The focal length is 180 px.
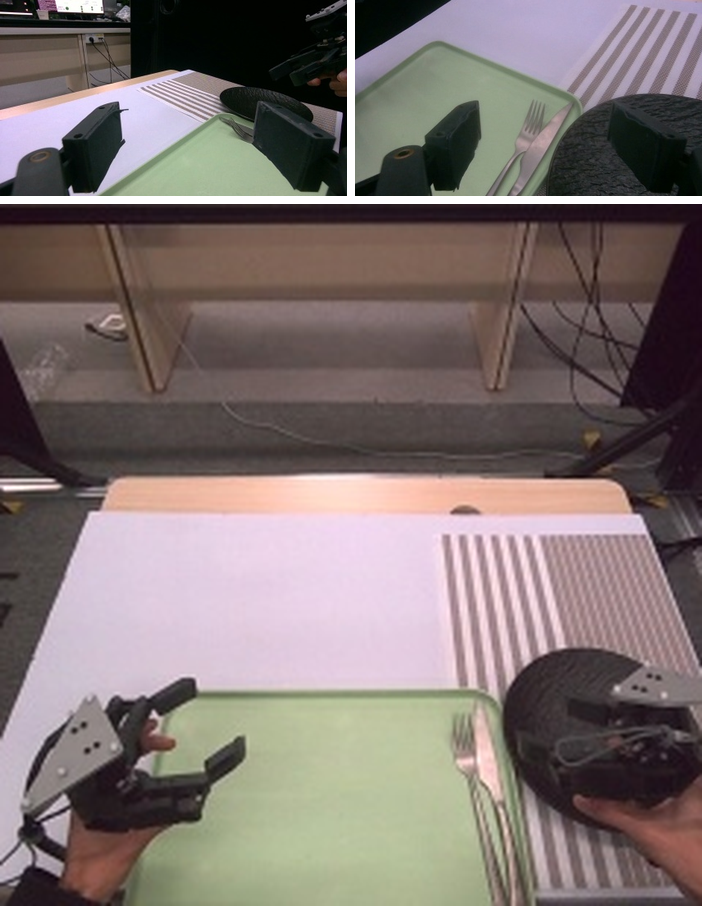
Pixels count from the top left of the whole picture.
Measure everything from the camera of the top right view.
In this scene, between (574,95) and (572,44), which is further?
(572,44)

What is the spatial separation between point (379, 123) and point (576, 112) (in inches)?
12.21

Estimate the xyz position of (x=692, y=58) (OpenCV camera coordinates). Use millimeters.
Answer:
(222, -53, 244)

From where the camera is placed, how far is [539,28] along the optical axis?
36.6 centimetres

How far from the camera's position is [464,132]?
68 millimetres

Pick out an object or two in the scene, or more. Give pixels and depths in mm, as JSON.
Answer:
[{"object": "fork", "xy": [524, 138], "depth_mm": 223}]

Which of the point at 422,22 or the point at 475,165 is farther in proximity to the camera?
the point at 422,22

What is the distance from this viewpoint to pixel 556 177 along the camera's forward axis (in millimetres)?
171

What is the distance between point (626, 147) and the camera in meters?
0.076

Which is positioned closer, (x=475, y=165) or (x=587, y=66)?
(x=475, y=165)

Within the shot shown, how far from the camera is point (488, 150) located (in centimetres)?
22.4

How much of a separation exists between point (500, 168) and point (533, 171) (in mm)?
41

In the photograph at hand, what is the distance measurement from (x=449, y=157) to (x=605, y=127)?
17.6 cm

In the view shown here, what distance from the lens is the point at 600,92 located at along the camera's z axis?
9.53 inches

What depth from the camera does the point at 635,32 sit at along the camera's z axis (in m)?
0.300

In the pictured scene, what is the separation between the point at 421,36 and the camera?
1.470ft

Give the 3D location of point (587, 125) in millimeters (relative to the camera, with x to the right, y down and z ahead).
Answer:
(64, 29, 196)

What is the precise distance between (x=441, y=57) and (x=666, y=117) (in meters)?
0.386
